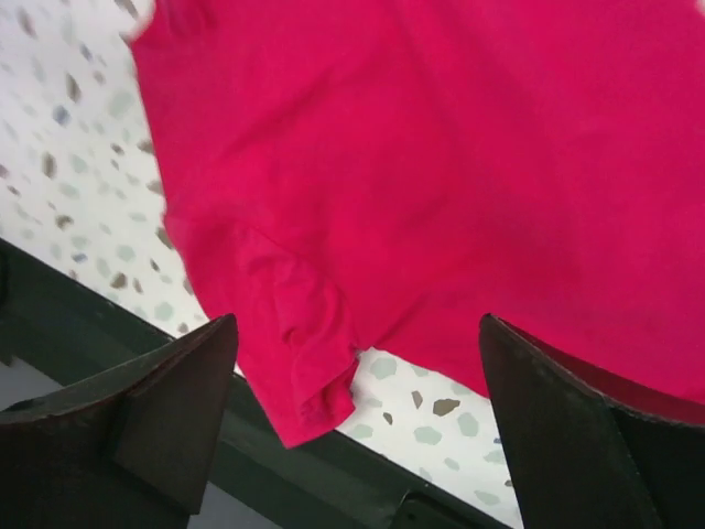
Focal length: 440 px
how far apart point (358,345) and point (262,132)
[cm] Leave out the unit. 15.7
does point (77,260) sit further than 60 cm away from the lens
Reply YES or NO. NO
At what distance from the camera does point (106,396) appear (cm)? Leave out the unit. 7.7
What depth does the camera see point (358,345) at (cm)? Leave out the unit. 29.9
For this image, determine the depth of point (262,132). [cm] Leave out the unit. 28.7
Which sits further from the lens, point (205,34) or point (90,459)? point (205,34)
